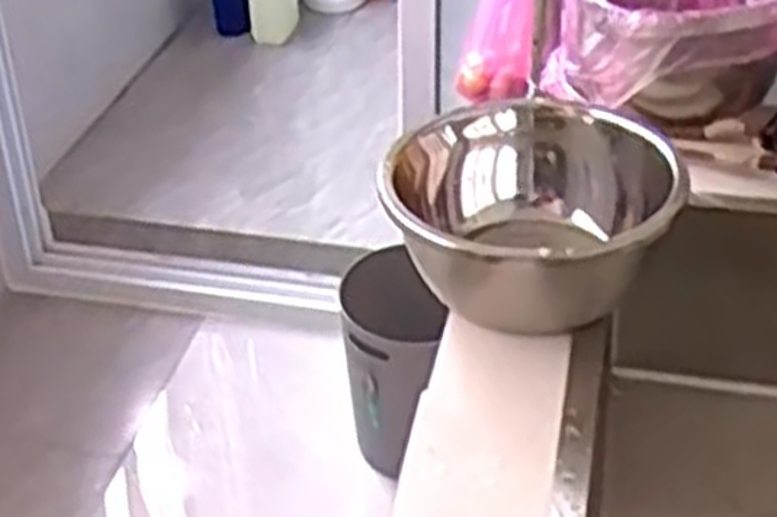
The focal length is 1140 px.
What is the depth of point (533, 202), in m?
0.842
